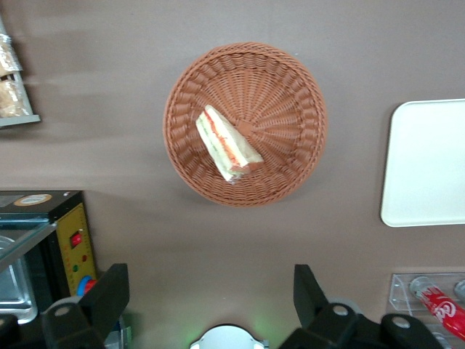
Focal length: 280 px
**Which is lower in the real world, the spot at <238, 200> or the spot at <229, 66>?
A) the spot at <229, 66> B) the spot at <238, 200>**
A

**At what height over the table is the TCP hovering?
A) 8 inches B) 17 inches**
B

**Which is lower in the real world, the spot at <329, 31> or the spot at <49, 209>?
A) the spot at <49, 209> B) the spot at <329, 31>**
B

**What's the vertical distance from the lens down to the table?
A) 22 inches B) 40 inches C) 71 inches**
A

